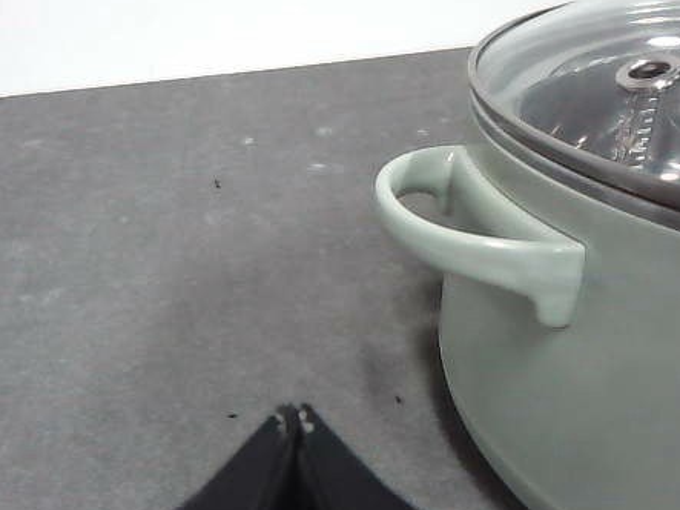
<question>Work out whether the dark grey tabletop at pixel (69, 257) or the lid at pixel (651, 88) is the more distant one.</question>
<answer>The dark grey tabletop</answer>
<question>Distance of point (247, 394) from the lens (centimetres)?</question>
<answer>Approximately 31.5 cm</answer>
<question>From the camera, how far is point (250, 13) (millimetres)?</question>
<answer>Approximately 725 mm</answer>
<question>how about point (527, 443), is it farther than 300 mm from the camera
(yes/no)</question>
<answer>No</answer>
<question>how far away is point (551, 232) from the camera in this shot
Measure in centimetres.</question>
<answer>Approximately 18.7 cm</answer>
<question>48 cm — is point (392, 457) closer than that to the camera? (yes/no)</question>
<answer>Yes</answer>
